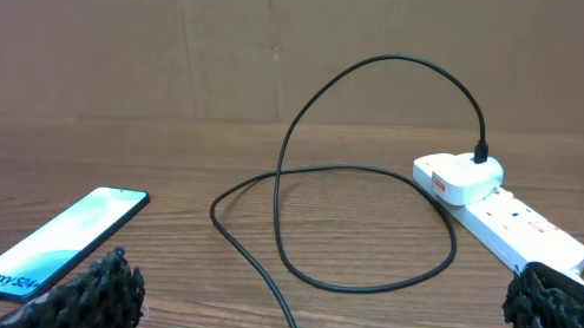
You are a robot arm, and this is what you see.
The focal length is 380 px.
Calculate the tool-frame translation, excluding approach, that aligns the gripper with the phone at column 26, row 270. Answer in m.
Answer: Left by 0.277 m, down by 0.177 m.
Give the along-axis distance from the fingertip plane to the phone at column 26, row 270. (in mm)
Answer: 187 mm.
